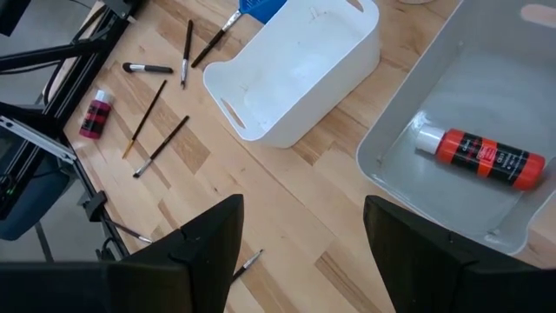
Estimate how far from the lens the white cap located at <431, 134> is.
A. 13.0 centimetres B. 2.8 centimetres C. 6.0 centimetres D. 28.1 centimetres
D. 28.1 centimetres
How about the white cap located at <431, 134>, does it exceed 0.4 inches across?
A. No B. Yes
B. Yes
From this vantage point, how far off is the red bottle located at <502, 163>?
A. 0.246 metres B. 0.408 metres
A. 0.246 metres
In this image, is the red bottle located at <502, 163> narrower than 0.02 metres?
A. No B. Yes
A. No
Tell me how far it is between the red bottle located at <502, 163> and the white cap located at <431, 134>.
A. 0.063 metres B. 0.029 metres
A. 0.063 metres
